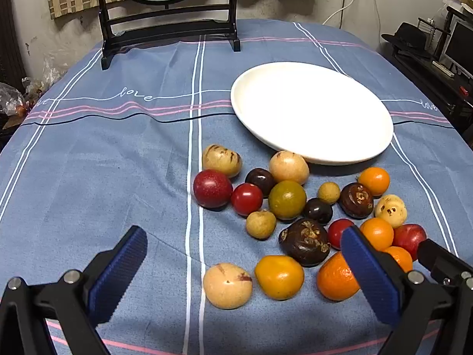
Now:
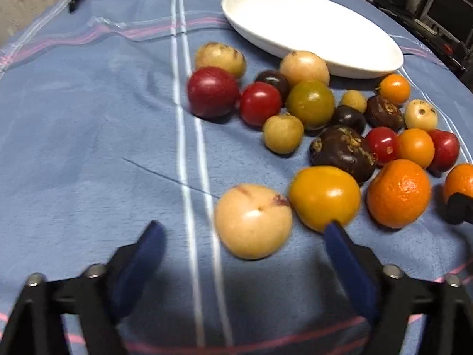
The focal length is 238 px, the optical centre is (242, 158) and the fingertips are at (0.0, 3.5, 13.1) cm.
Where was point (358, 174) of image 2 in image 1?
[310, 259]
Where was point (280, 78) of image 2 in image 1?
[266, 176]
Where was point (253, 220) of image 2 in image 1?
[223, 288]
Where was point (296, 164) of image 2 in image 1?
[269, 246]
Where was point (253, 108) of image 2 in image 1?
[241, 204]
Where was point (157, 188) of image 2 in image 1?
[170, 257]
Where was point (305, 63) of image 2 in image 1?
[286, 165]
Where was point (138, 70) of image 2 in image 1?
[160, 161]
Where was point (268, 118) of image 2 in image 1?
[250, 214]
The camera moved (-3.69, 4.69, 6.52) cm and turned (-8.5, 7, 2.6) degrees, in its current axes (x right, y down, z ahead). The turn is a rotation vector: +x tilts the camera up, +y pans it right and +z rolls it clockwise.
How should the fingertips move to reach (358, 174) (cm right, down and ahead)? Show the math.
Match in image 1: (310, 259)
Lens distortion: significant, but it mostly cancels in the depth
Corrected for the turn = (310, 259) rotated by (8.5, -7, -2.6) degrees = (280, 215)
Disparity in x = 280 - 358 = -78 px
Pixels from centre = 280 - 242 = 38 px
Depth = (focal length · move right - pixels from centre · move ahead) / disparity = (238 · (-3.69) - 38 · 6.52) / (-78) = (-878.22 - 247.76) / (-78) = -1125.98 / (-78) = 14.4 cm
Right of the camera ≈ 7.6 cm
Down from the camera ≈ 1.0 cm
From the fingertips = (right, down, depth) - fingertips = (7.6, 1.0, 14.4) - (0.0, 3.5, 13.1) = (7.6, -2.5, 1.3) cm
Would the fingertips close on that exact spot? no
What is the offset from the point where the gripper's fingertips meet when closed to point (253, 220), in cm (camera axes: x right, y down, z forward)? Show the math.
Match in image 1: (223, 288)
Lens distortion: significant, but it mostly cancels in the depth
Corrected for the turn = (223, 288) rotated by (8.5, -7, -2.6) degrees = (200, 248)
Disparity in x = 200 - 253 = -53 px
Pixels from centre = 200 - 242 = -42 px
Depth = (focal length · move right - pixels from centre · move ahead) / disparity = (238 · (-3.69) - (-42) · 6.52) / (-53) = (-878.22 - (-273.84)) / (-53) = -604.38 / (-53) = 11.4 cm
Right of the camera = (x - centre x) · depth / focal length = (253 - 242) · 11.4 / 238 = 0.5 cm
Down from the camera = (y - centre y) · depth / focal length = (220 - 158) · 11.4 / 238 = 3.0 cm
From the fingertips = (right, down, depth) - fingertips = (0.5, 3.0, 11.4) - (0.0, 3.5, 13.1) = (0.5, -0.5, -1.7) cm
Would the fingertips close on that exact spot? yes
